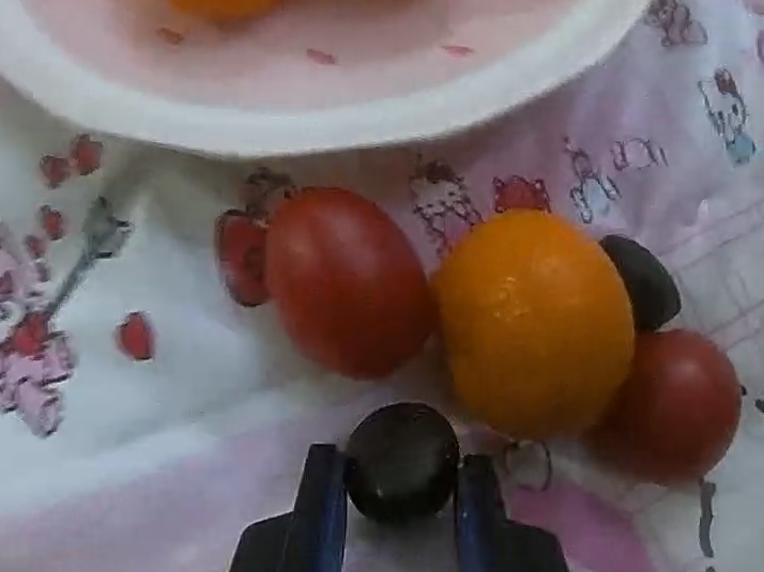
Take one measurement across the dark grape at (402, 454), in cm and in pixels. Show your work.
Physical size ≈ 2.3 cm
Opposite edges: (402, 403), (402, 524)
Size in the image = 524 - 403 = 121 px
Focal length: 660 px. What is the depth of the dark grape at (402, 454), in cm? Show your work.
Distance from the camera = focal length * physical size / size in the image = 660 * 2.3 / 121 = 12.5 cm
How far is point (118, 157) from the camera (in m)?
0.14
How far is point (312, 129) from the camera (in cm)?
12.4
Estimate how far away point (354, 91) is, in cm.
14.5
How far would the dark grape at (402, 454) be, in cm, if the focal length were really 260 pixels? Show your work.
Distance from the camera = focal length * physical size / size in the image = 260 * 2.3 / 121 = 4.9 cm
